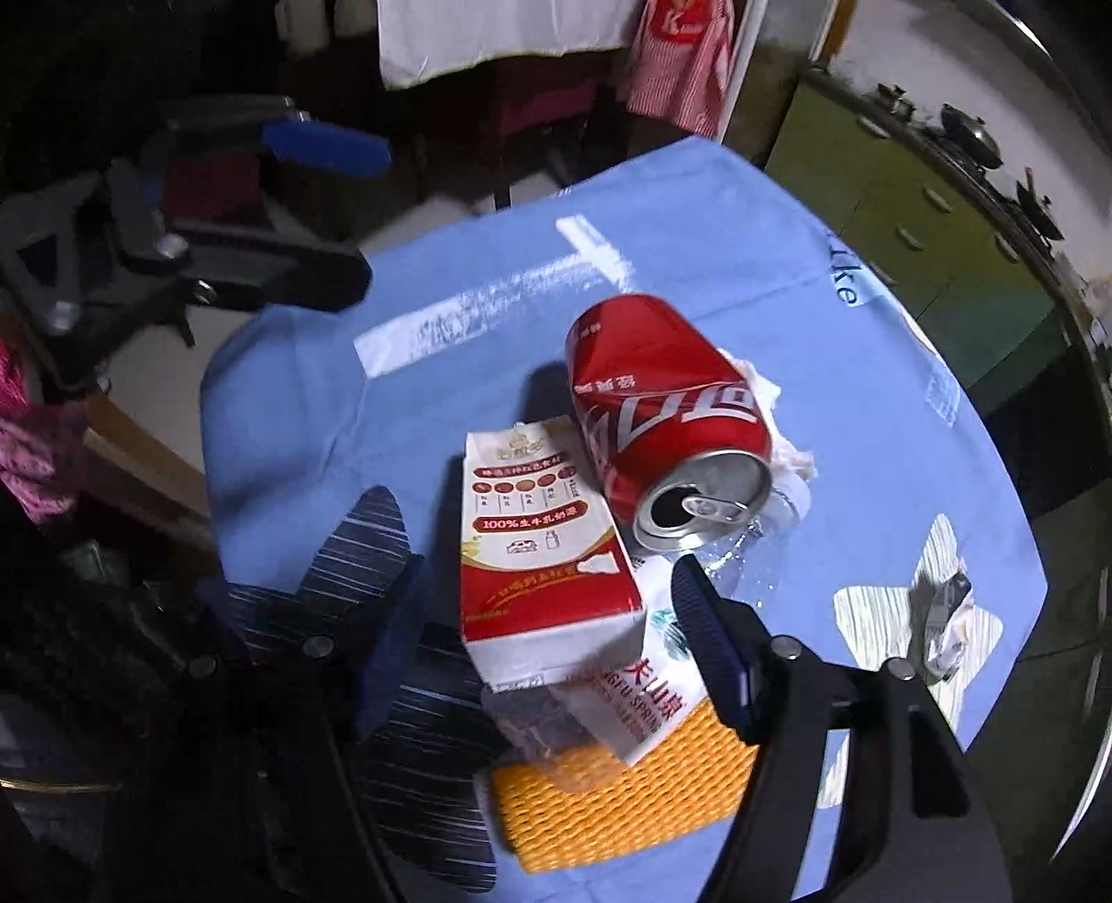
Q1. Picture-wise, does getting the can at (661, 403) to the milk carton at (543, 549) require moving it down or up?
A1. Down.

Q2. Looking at the gripper camera image, is the milk carton at (543, 549) wider than 70 mm? Reply YES or NO.
A2. NO.

Q3. As the frame is displayed, does the milk carton at (543, 549) sit down or up from the bottle label at (647, 709)?
A3. Up.

